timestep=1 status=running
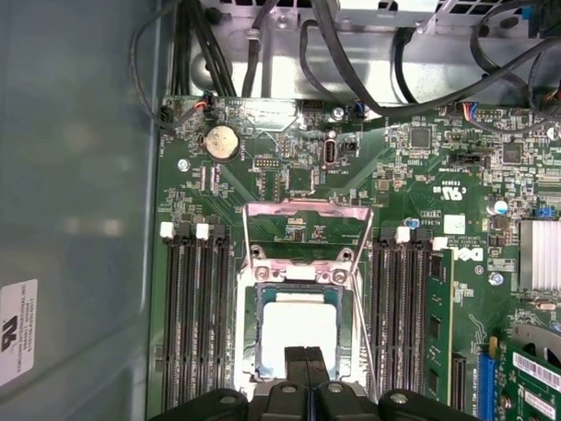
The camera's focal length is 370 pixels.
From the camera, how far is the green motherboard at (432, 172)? 8.9 inches
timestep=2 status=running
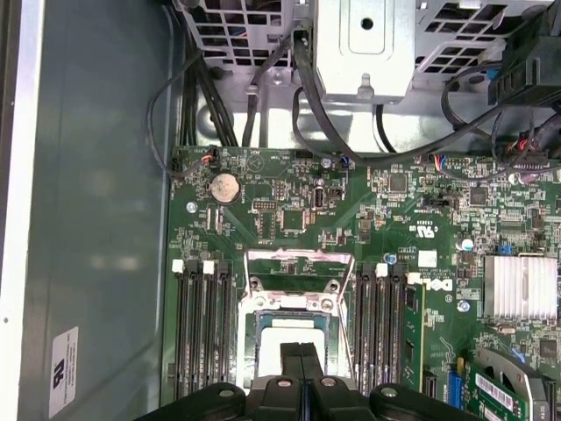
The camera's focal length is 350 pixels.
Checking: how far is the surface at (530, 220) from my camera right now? 9.7 inches
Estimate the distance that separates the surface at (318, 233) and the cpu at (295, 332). 2.7 inches
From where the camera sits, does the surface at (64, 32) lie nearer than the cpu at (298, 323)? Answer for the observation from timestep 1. yep
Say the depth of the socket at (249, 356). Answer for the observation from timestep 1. 8.6 inches
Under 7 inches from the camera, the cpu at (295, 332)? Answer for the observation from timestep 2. nope
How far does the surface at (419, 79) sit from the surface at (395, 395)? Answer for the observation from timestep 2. 9.3 inches
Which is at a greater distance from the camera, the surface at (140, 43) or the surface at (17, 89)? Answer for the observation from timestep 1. the surface at (140, 43)
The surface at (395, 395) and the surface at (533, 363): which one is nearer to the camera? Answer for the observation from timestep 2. the surface at (395, 395)
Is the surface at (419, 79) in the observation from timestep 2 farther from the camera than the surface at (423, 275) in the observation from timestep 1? yep
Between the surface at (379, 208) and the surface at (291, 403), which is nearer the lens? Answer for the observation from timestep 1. the surface at (291, 403)
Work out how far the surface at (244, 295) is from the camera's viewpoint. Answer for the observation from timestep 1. 8.7 inches
